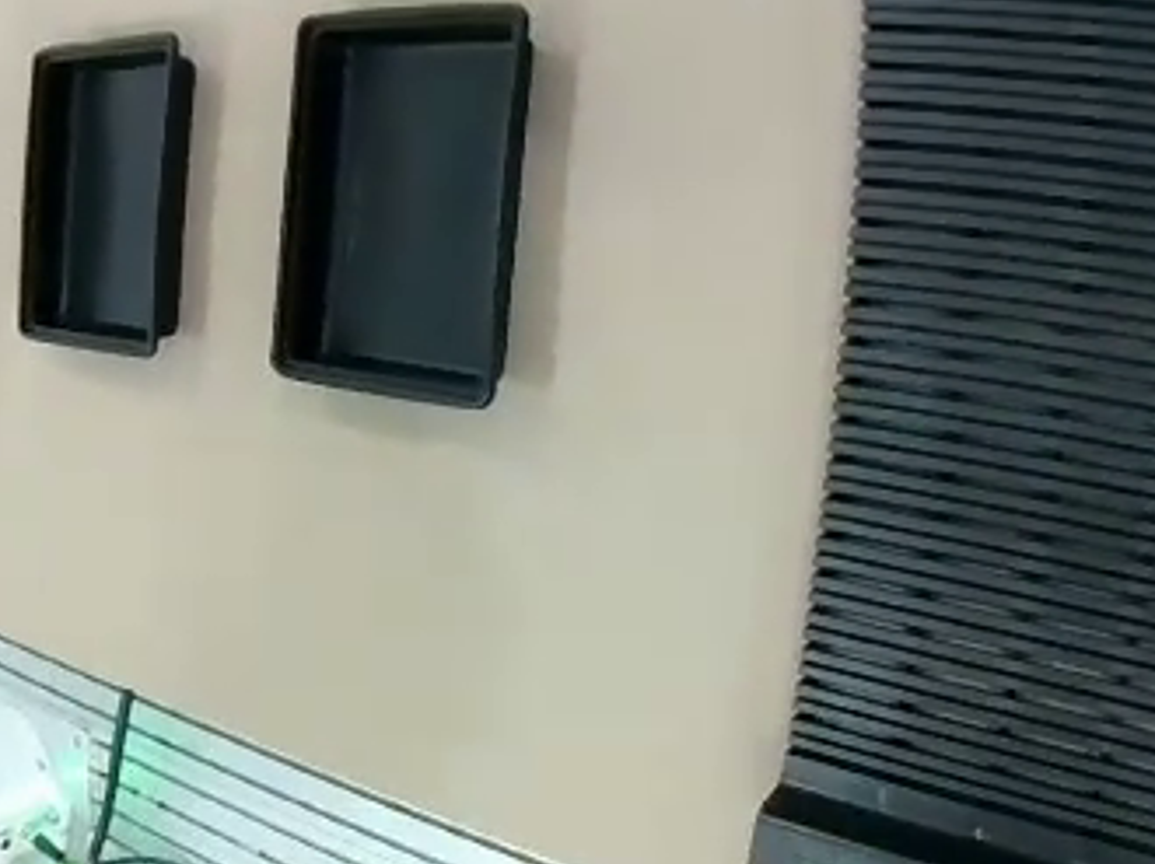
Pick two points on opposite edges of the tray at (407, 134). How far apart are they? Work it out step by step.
Physical size: about 19.0 cm
Edges: (385, 393), (418, 10)
Size in the image = sqrt((418 - 385)^2 + (393 - 10)^2) = 384 px
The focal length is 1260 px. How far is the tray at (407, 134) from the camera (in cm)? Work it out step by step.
Depth = focal length * physical size / size in the image = 1260 * 19.0 / 384 = 62.3 cm
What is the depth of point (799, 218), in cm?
50.2
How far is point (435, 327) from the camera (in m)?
0.622
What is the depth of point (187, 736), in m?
1.005
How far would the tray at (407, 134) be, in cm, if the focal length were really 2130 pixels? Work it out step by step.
Depth = focal length * physical size / size in the image = 2130 * 19.0 / 384 = 105.4 cm
